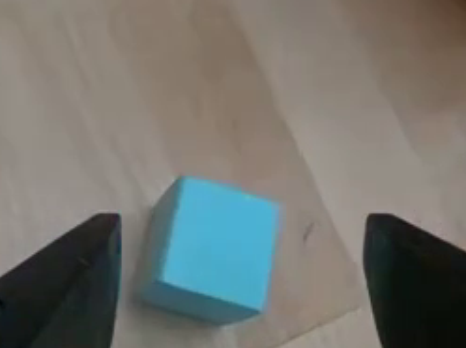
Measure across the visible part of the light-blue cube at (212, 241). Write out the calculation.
Actual span ≈ 3.8 cm
Edge pixels: (194, 318), (227, 183)
Span in pixels = √((227 − 194)² + (318 − 183)²) = 139 px
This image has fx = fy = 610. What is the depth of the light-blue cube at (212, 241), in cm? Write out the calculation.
Distance = focal length × actual span / span in pixels = 610 × 3.8 / 139 = 16.7 cm
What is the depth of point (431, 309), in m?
0.080
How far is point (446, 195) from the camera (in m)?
0.222
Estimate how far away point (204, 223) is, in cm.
15.8
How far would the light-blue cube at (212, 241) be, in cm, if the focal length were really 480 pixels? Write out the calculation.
Distance = focal length × actual span / span in pixels = 480 × 3.8 / 139 = 13.1 cm
